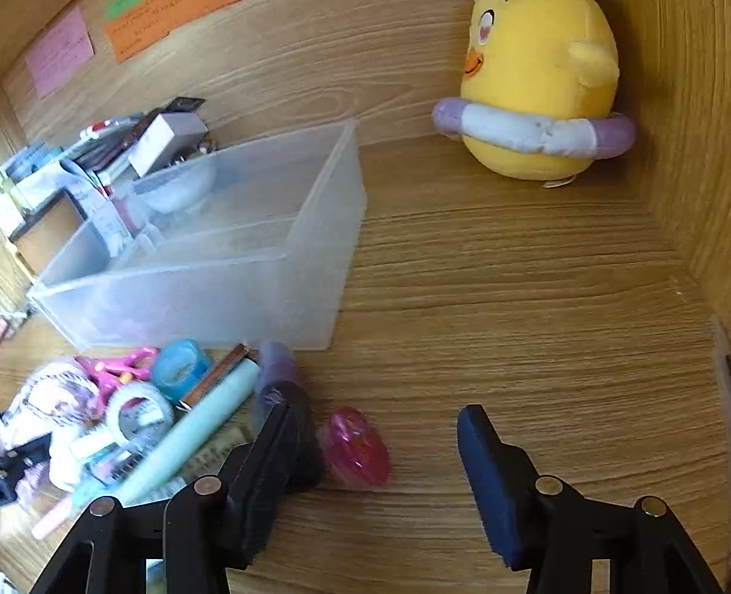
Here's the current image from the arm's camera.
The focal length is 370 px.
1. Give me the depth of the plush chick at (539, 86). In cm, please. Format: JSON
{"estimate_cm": 19.1}
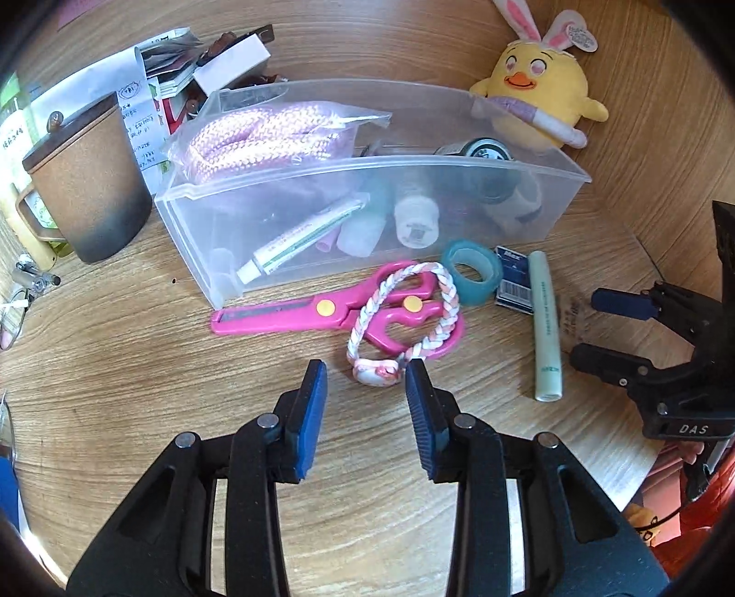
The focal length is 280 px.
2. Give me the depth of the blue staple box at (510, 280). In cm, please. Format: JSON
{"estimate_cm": 16.6}
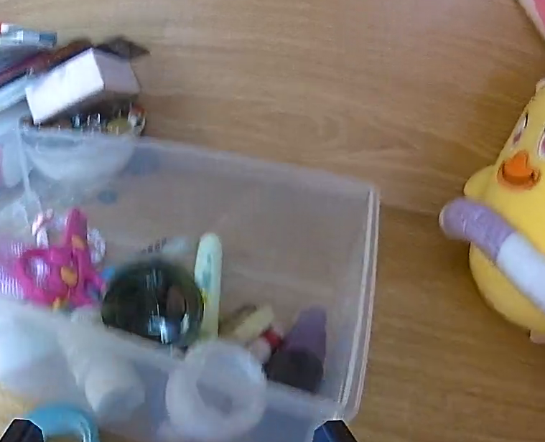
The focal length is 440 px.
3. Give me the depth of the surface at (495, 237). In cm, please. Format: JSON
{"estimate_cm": 23.4}
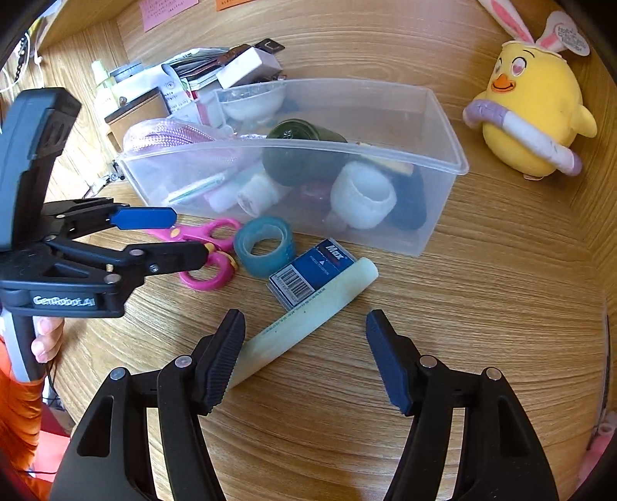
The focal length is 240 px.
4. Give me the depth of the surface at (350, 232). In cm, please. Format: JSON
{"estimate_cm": 14.9}
